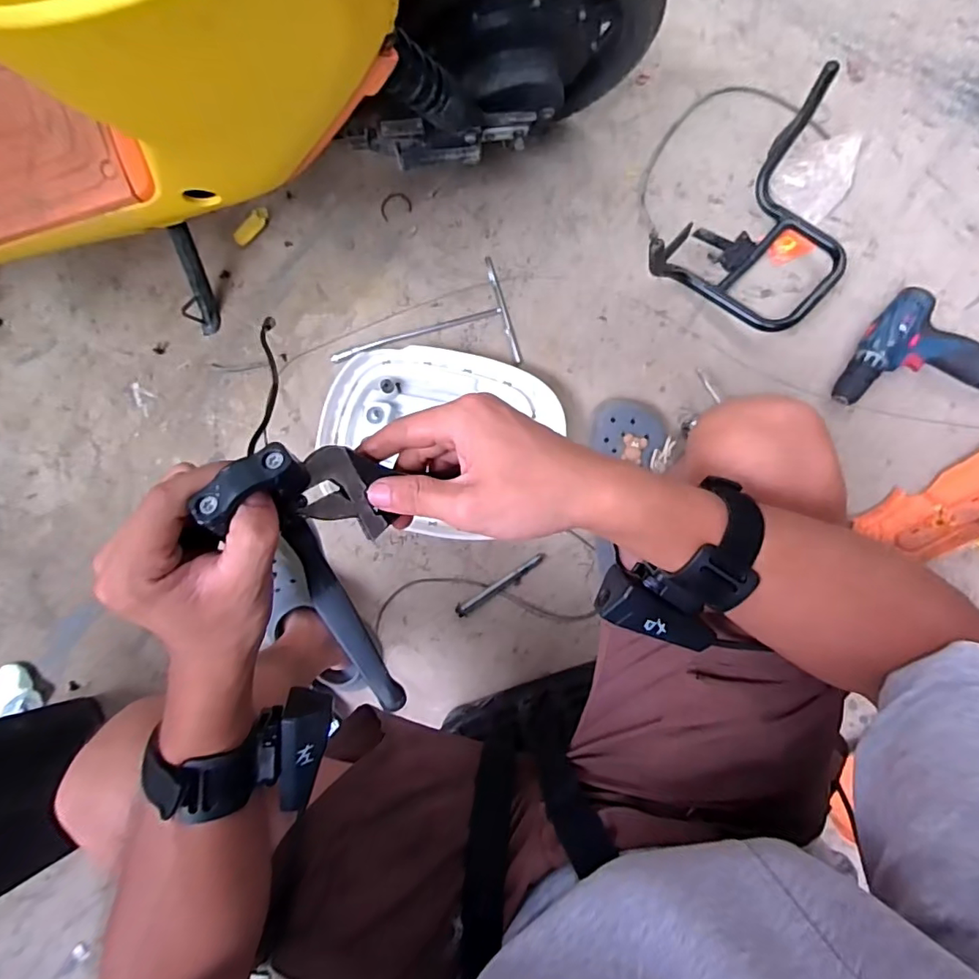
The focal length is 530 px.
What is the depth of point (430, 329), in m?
0.82
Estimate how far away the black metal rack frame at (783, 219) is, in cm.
74.3
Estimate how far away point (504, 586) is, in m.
0.77
